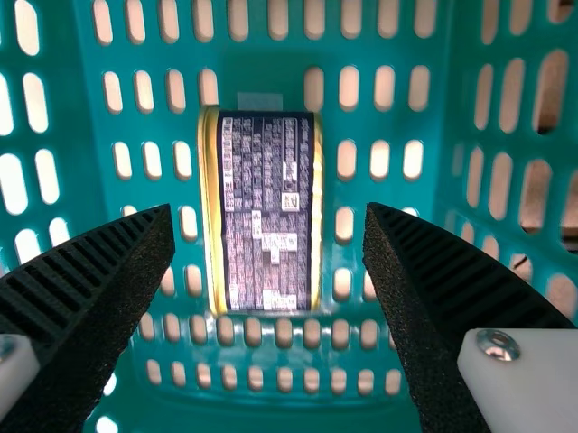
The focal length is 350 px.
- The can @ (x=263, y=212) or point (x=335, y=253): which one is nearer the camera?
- Of the two, the can @ (x=263, y=212) and point (x=335, y=253), the one nearest the camera is the can @ (x=263, y=212).
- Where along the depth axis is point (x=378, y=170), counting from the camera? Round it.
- The camera sees point (x=378, y=170) at a depth of 20 cm.
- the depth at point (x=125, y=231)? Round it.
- Point (x=125, y=231) lies at roughly 11 cm from the camera.
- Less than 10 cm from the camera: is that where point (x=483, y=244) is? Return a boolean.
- False
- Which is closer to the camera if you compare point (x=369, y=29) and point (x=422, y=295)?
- The nearer to the camera, of point (x=369, y=29) and point (x=422, y=295), is point (x=422, y=295).
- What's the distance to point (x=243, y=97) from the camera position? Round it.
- Point (x=243, y=97) sits 19 cm from the camera.
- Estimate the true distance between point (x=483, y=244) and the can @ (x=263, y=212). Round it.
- In the real scene, point (x=483, y=244) and the can @ (x=263, y=212) are separated by 10 cm, point to point.
